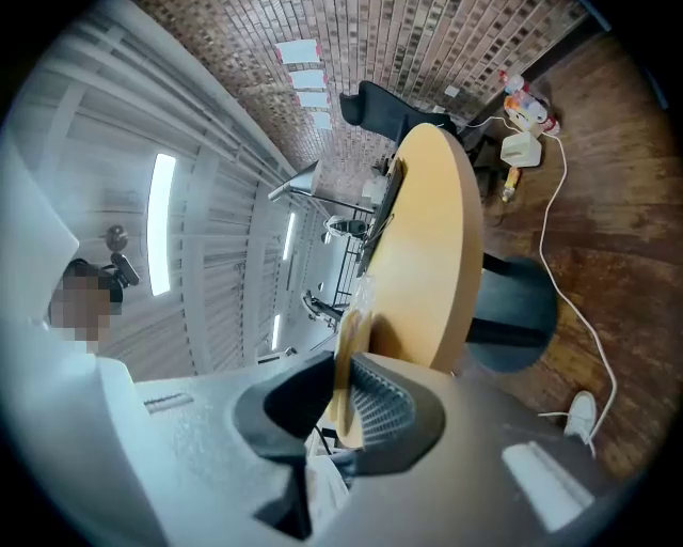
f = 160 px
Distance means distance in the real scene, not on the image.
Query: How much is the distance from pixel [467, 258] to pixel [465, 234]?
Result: Approx. 1.9 cm.
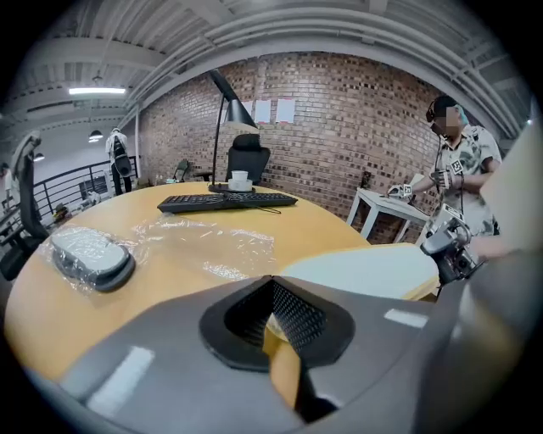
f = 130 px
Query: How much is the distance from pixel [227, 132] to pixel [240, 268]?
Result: Approx. 196.8 cm.
